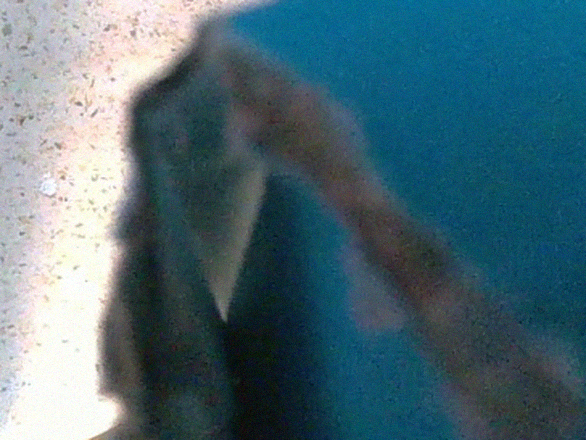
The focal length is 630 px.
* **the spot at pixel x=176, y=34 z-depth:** 0.287m
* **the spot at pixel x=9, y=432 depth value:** 0.302m
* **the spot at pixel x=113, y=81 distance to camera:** 0.282m
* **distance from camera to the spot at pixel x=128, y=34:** 0.279m
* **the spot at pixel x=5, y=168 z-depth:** 0.272m
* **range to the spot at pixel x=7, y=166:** 0.273m
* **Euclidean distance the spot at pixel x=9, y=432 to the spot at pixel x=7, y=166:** 0.131m
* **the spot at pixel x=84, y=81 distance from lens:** 0.277m
